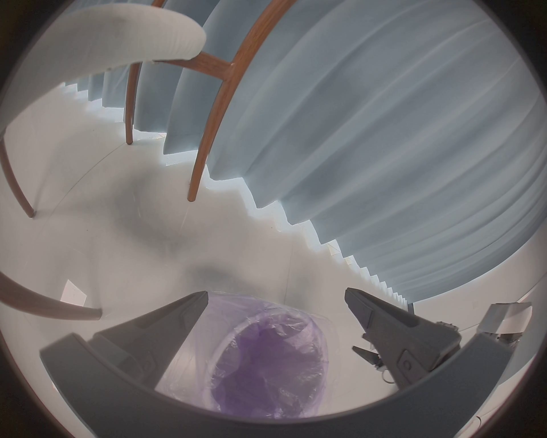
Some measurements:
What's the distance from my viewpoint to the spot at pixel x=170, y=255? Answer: Maybe 34.7 centimeters.
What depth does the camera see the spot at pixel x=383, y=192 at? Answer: Its depth is about 47.6 centimeters.
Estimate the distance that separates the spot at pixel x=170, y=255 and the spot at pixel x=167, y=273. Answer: About 5.0 centimeters, straight-line.
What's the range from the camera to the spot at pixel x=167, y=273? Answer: The depth is 32.2 centimeters.
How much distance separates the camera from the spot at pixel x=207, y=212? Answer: Roughly 47.7 centimeters.
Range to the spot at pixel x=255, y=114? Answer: It's about 33.2 centimeters away.
